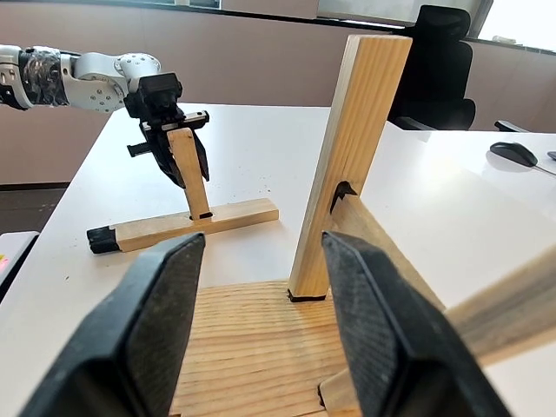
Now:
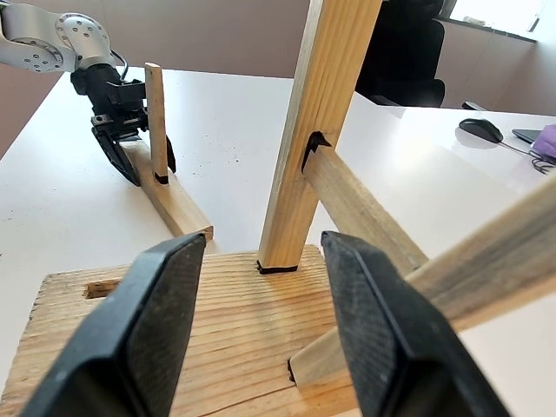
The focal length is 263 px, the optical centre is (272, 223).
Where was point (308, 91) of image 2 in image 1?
[337, 147]
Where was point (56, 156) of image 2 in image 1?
[111, 188]
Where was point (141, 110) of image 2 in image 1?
hidden
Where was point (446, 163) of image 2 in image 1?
[476, 189]
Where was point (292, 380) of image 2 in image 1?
[322, 404]
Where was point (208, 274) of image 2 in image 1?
[243, 300]
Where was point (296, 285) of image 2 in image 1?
[324, 314]
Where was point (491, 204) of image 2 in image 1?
[523, 233]
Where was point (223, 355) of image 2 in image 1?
[259, 378]
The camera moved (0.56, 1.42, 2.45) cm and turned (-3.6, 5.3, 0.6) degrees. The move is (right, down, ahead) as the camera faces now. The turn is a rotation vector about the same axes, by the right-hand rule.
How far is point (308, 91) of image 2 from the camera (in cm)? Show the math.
Match in image 1: (337, 147)
Lens distortion: small
Corrected for the turn = (337, 147) rotated by (3.6, -5.3, -0.6) degrees = (312, 130)
Parallax in y = 130 - 91 = 39 px
Pixels from centre = 130 - 223 = -93 px
Depth = (focal length · move down - pixels from centre · move ahead) / parallax = (263 · 1.42 - (-93) · 2.45) / 39 = (373.46 - (-227.85)) / 39 = 601.31 / 39 = 15.4 cm
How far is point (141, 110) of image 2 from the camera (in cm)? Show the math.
Match in image 1: hidden, so can't triangulate
Depth by eye ≈ 32.5 cm
